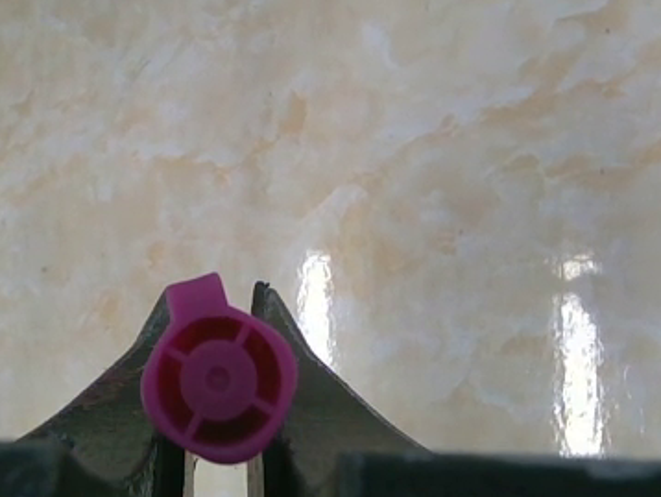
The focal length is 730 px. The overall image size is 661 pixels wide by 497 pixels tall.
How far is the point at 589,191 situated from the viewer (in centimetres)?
28.3

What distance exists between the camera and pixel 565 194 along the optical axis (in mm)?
287

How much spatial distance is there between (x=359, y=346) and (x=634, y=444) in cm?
11.3

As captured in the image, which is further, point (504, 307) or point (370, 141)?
point (370, 141)

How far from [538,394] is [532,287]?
4.1cm

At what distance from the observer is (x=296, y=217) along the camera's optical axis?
34.8cm

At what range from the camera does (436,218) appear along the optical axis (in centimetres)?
31.3

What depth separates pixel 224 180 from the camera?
0.369 m

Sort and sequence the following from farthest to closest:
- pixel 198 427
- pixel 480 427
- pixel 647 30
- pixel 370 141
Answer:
pixel 370 141 → pixel 480 427 → pixel 647 30 → pixel 198 427

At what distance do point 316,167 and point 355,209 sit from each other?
0.029 metres

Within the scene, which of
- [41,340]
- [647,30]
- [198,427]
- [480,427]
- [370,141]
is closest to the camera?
[198,427]

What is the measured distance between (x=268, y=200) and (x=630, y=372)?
0.567 ft

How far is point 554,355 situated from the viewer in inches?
11.37

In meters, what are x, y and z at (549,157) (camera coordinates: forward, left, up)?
(0.290, -0.084, 0.036)

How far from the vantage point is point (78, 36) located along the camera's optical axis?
1.408 ft

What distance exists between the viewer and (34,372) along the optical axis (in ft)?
1.455

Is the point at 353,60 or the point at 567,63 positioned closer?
the point at 567,63

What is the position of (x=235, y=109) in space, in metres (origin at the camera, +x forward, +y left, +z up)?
(0.366, 0.049, 0.071)

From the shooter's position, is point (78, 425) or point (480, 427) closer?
point (78, 425)

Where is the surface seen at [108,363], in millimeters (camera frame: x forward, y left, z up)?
(409, 128, -66)

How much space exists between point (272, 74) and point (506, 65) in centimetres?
11.6

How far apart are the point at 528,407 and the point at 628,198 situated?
3.44 inches

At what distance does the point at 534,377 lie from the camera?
292 millimetres
